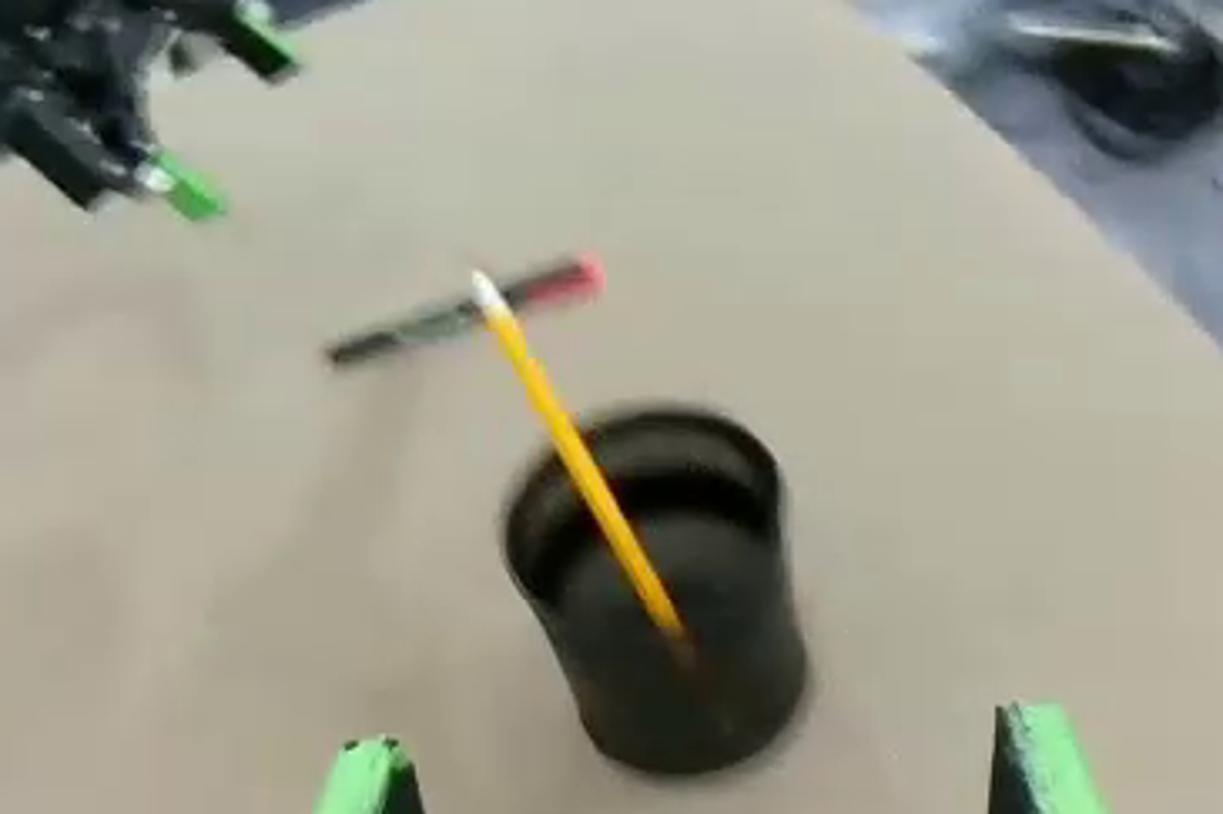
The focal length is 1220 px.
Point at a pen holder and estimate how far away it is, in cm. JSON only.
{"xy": [621, 678], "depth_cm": 33.9}
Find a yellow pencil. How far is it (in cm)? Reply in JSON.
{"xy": [571, 450], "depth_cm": 32.8}
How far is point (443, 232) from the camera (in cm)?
59.4
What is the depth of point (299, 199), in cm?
63.5
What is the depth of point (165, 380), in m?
0.557
